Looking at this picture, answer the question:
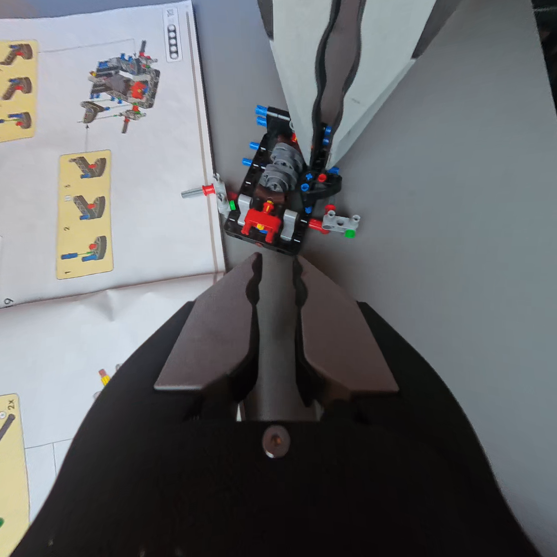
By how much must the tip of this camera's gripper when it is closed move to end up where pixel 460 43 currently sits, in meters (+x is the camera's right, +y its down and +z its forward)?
(0.162, -0.193, 0.054)

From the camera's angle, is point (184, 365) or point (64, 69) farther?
point (64, 69)

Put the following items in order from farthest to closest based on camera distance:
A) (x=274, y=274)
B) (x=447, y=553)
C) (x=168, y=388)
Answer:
(x=274, y=274) > (x=168, y=388) > (x=447, y=553)

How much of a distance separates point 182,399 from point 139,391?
1.2cm

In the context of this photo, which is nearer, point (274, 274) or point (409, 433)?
point (409, 433)

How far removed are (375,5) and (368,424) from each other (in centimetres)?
14.1

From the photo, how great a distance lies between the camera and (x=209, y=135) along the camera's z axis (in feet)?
0.616

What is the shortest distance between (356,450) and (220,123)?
0.228m

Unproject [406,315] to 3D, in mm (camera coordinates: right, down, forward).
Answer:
(88, 26, 161)

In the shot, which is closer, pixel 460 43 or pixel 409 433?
pixel 409 433

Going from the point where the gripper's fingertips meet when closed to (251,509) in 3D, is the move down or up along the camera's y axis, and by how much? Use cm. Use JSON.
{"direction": "down", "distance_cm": 5.6}

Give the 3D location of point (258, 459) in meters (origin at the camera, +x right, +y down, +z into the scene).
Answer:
(-0.004, 0.037, 0.047)

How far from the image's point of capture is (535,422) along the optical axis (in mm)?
147

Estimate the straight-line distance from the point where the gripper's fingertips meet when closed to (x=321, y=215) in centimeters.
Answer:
5.2

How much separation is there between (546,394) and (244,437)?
210mm

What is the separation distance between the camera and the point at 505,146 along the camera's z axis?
0.612 feet

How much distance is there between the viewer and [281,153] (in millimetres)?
156

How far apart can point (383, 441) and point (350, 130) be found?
0.442 feet

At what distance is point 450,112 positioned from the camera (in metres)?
0.193

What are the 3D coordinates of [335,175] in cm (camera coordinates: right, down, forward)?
(3.4, -6.2, 14.1)

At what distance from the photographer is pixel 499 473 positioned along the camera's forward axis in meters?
0.142

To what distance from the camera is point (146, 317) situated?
14.9cm

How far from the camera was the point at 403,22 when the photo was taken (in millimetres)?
89

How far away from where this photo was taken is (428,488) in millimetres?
44

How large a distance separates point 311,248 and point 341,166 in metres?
0.072

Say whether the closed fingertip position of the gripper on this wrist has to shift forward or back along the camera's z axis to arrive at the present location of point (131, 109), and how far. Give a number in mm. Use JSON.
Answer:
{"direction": "forward", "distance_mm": 40}

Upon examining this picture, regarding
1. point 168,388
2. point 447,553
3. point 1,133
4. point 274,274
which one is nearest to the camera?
point 447,553
